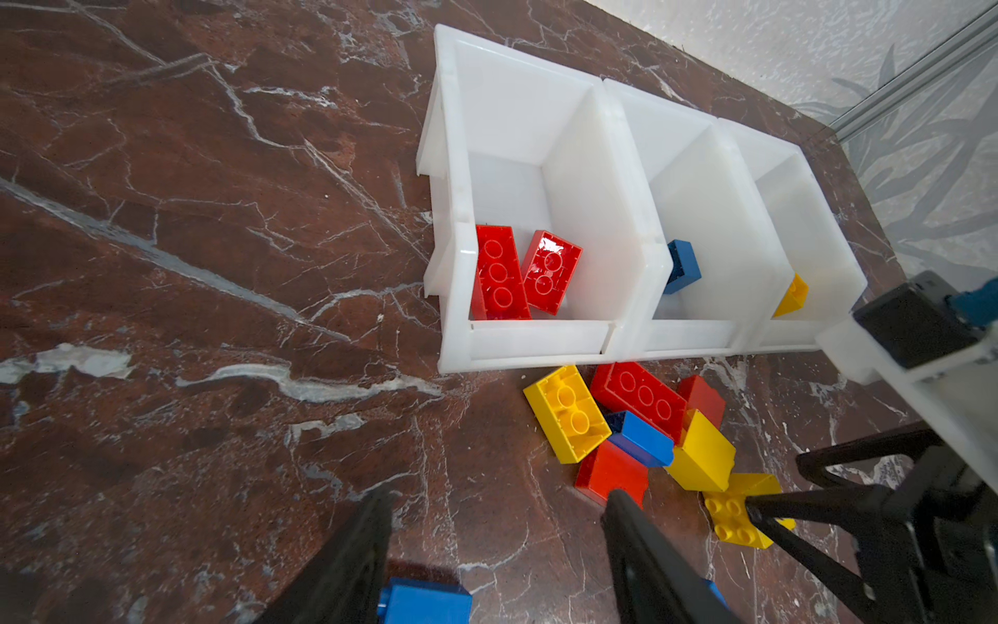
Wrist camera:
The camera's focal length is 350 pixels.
Prompt: When a scanner sweeps this picture from top to bottom, does it reach the blue lego at pixel (x=684, y=276) later than the yellow brick at pixel (x=559, y=397)?
Response: no

Prompt: Would pulling the blue lego at pixel (x=684, y=276) to the left bring it closer to the centre of the photo?
Response: yes

